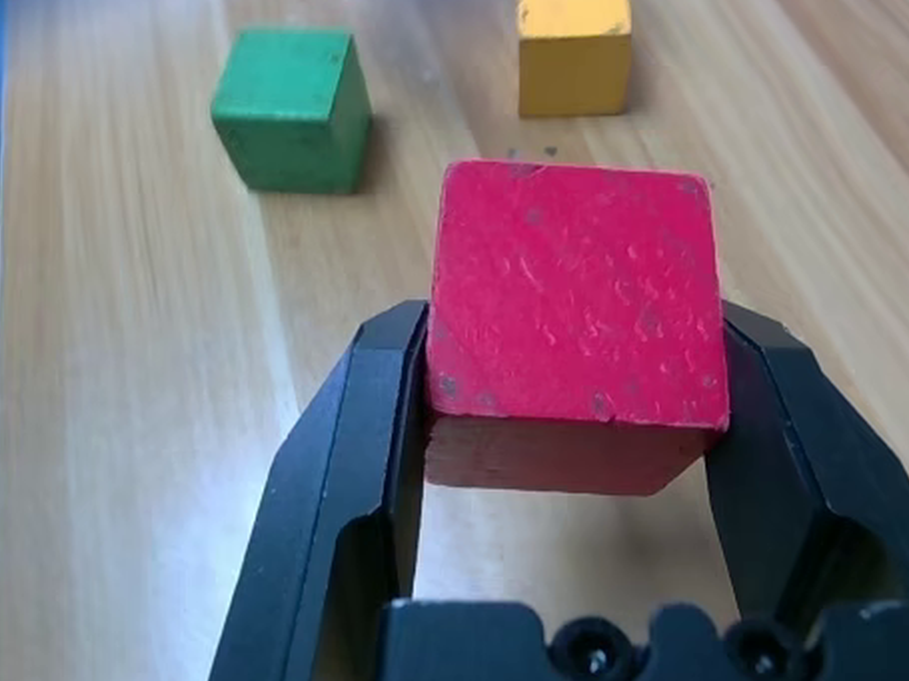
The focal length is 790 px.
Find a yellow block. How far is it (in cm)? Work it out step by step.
Position in the image: (572, 0)
Edge pixels: (520, 38), (630, 38)
Size in the image = 630 - 520 = 110 px
True size ≈ 3.5 cm
Distance from the camera = focal length × true size / size in the image = 790 × 3.5 / 110 = 25.1 cm
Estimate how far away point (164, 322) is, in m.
0.25
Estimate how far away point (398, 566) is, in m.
0.09
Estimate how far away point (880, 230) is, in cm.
25.2
